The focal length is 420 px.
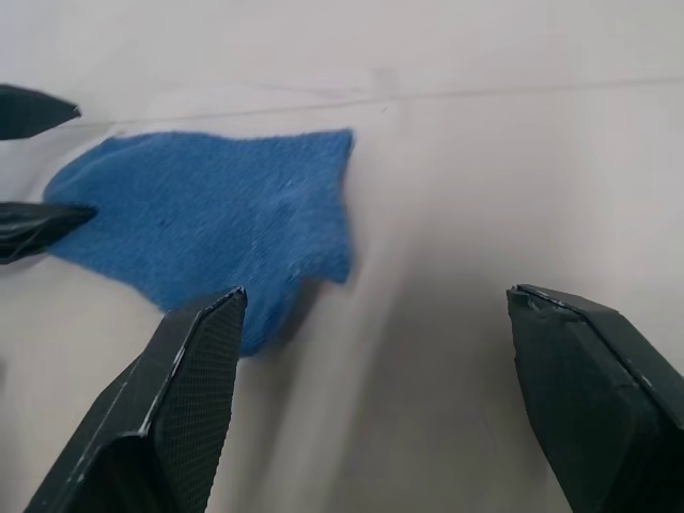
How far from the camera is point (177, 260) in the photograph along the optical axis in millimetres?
148

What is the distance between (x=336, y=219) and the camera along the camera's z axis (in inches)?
5.38

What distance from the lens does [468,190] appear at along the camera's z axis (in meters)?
0.13

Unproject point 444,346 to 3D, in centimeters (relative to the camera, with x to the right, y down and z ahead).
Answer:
(2.7, 2.3, 10.5)

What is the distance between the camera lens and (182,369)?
0.212 ft

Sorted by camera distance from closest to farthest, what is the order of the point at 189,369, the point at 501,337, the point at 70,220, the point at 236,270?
the point at 189,369
the point at 501,337
the point at 236,270
the point at 70,220

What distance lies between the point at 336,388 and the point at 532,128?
0.348 ft

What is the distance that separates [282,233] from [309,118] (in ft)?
0.22

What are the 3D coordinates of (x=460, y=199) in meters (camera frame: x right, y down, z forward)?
(0.039, -0.018, 0.132)

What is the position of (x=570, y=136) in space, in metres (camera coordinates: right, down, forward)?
(0.075, -0.039, 0.133)

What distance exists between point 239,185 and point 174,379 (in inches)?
4.32

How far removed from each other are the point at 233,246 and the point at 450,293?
7.4 centimetres

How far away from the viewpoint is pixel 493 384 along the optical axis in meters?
0.10

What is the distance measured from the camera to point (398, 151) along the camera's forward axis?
152 millimetres

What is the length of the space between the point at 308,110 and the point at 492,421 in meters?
0.14

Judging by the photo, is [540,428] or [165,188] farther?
[165,188]

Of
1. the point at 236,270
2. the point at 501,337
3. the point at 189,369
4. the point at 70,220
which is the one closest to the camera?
the point at 189,369

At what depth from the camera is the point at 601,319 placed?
0.07 m

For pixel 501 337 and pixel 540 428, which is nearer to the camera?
pixel 540 428

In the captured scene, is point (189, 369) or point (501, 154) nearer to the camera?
point (189, 369)

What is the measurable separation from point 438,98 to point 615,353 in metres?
0.13

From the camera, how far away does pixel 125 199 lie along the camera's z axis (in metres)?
0.18

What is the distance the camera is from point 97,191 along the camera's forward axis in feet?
0.62
